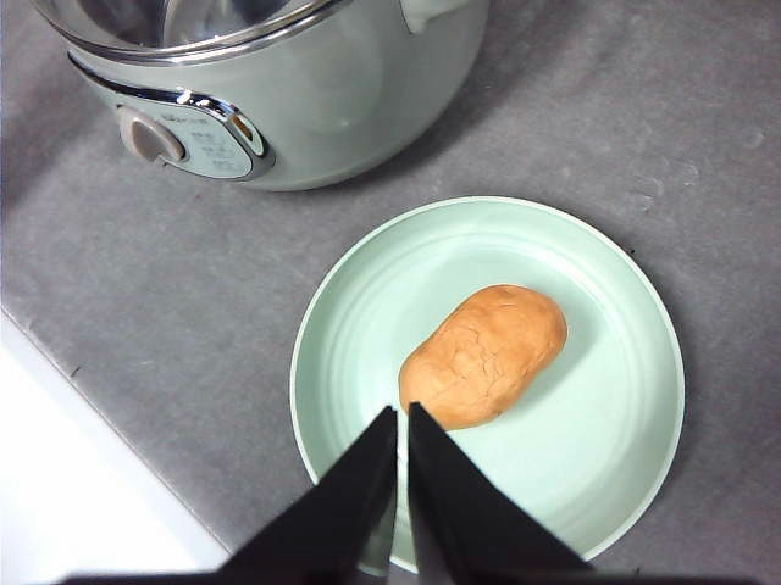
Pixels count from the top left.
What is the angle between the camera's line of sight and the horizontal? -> 67 deg.
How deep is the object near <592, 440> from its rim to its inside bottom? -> 2.2 cm.
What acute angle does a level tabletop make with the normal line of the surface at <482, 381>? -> 76 deg.
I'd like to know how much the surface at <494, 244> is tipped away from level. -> 22 deg.
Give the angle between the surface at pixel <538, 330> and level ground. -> 31 deg.
